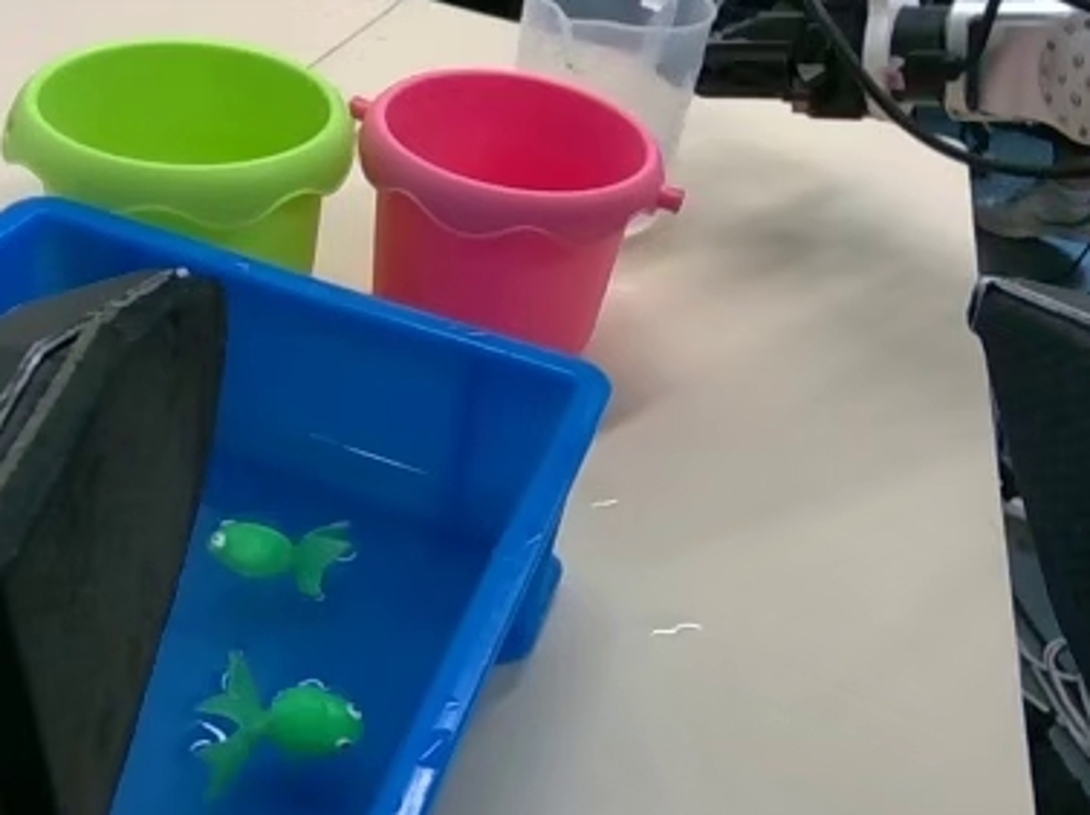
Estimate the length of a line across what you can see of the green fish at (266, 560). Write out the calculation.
Real span ≈ 3.2 cm
Endpoints: (217, 559), (336, 562)
Apparent span = √((336 - 217)² + (562 - 559)²) = 119 px
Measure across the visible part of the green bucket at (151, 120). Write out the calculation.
Real span ≈ 10.6 cm
Endpoints: (30, 83), (342, 180)
Apparent span = √((342 - 30)² + (180 - 83)²) = 327 px
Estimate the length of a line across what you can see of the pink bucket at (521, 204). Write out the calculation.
Real span ≈ 9.0 cm
Endpoints: (361, 158), (622, 234)
Apparent span = √((622 - 361)² + (234 - 158)²) = 272 px
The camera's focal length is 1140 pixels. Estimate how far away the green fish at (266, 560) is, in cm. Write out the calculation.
Depth = focal length × real span / apparent span = 1140 × 3.2 / 119 = 30.7 cm
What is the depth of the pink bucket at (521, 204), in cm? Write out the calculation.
Depth = focal length × real span / apparent span = 1140 × 9.0 / 272 = 37.7 cm
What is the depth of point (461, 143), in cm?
44.3
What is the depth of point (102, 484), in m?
0.068
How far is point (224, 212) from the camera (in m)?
0.360
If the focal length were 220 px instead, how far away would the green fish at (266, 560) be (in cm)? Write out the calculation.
Depth = focal length × real span / apparent span = 220 × 3.2 / 119 = 5.9 cm
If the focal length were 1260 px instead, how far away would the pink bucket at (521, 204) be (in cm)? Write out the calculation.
Depth = focal length × real span / apparent span = 1260 × 9.0 / 272 = 41.7 cm
